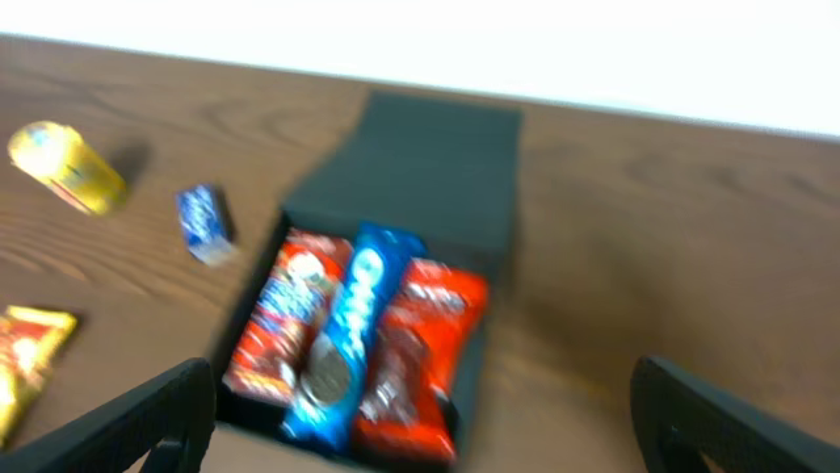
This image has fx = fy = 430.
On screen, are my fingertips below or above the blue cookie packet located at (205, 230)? In the image, the fingertips are below the blue cookie packet located at (205, 230).
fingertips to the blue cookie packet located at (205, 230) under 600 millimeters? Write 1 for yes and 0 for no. 1
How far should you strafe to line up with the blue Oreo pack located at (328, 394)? My estimate is 6.2 centimeters to the left.
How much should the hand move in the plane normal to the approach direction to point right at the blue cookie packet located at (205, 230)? You'd move 21.7 centimeters to the left and 10.4 centimeters down.
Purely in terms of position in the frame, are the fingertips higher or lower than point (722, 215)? In the frame, the fingertips appear lower than point (722, 215).
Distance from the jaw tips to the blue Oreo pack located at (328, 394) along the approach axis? Roughly 15.1 centimeters.
